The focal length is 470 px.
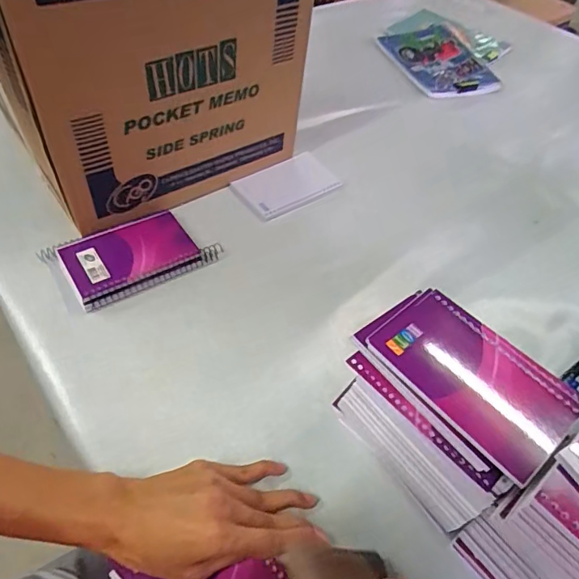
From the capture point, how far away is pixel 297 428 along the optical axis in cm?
42.7

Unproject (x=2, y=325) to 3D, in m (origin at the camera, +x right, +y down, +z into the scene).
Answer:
(-0.920, 0.115, 1.522)

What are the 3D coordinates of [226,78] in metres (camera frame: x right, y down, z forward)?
(-0.069, -0.230, 0.517)

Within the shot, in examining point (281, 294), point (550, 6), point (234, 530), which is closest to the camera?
point (234, 530)

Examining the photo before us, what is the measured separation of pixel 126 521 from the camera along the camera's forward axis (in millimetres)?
319

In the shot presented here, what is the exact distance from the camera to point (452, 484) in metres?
0.350

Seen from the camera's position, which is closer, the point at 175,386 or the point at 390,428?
the point at 390,428

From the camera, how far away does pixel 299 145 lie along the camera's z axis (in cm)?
69.6

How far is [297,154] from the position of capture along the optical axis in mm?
681

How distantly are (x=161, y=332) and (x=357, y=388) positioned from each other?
20.2cm

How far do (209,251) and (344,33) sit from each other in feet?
2.565

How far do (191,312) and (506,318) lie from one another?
1.159 ft

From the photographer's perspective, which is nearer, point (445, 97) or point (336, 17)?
point (445, 97)

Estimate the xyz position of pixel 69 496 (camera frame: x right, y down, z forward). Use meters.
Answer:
(-0.151, 0.142, 0.325)

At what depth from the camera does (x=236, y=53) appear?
0.509 meters

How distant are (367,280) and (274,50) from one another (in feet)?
0.922

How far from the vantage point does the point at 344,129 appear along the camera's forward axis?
2.443 ft

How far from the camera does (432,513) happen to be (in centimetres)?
37.0

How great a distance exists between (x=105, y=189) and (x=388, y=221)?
0.360 m

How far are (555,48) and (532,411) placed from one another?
97.4cm

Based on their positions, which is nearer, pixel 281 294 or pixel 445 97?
pixel 281 294

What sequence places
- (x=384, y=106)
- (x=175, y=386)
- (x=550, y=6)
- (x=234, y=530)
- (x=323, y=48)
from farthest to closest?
(x=550, y=6) > (x=323, y=48) > (x=384, y=106) > (x=175, y=386) > (x=234, y=530)

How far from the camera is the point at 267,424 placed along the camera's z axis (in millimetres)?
426
